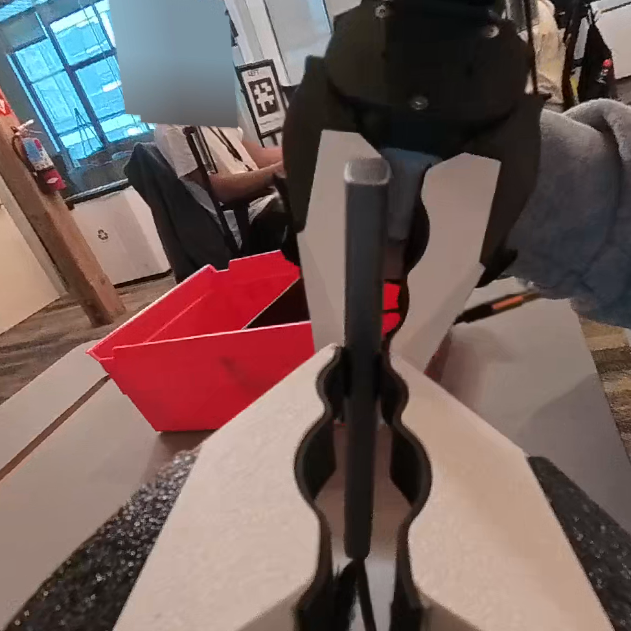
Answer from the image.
What is the direct line distance between the surface at (247, 183) and the surface at (416, 571) in feet? Reply in plain English.
About 7.1 ft apart.
What depth does the camera see the surface at (492, 129) at in feet? Reply in plain English.
0.6 ft from the camera.
Can you tell how far the surface at (587, 63) is from the camera in feet? Reply in plain English.
Estimated at 9.8 ft.
Need depth of the surface at (247, 183) from the camera. I need it in feet. Reply in plain English.
Somewhere near 7.1 ft.
Is the distance from the camera to the surface at (580, 89) smaller than the distance from the camera to the surface at (416, 571)?
Nope
distance from camera to the surface at (15, 220) in feet? Reply in plain English.
About 16.8 ft.
How far away does the surface at (444, 460) sit from the point where this was shot in feet? Reply in plain English.
The camera is 0.3 ft from the surface at (444, 460).
